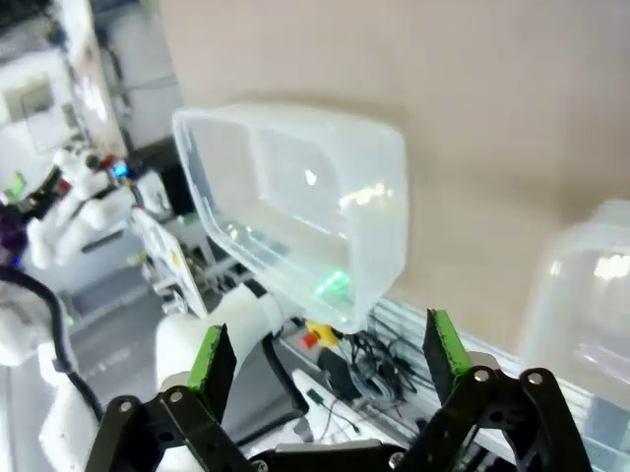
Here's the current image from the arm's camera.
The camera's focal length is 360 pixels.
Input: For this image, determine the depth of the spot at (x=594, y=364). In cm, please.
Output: Somewhere near 23.9cm.
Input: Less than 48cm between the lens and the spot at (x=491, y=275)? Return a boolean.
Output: True
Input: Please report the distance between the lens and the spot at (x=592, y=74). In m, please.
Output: Estimated at 0.156m.
